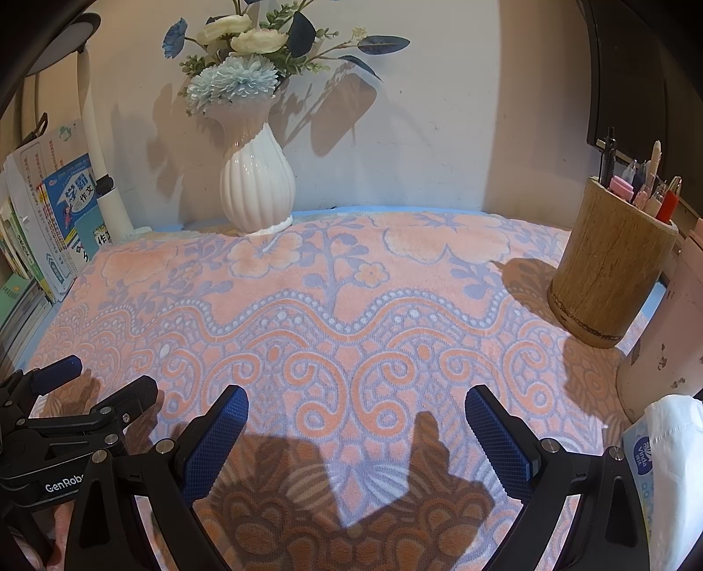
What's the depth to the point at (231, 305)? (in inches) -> 8.3 inches
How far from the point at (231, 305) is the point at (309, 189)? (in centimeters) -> 23.2 centimeters
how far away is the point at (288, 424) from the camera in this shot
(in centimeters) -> 13.8 centimeters
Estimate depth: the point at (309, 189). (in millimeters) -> 361 millimeters
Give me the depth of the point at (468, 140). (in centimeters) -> 29.3 centimeters
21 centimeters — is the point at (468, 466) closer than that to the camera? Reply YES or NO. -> YES
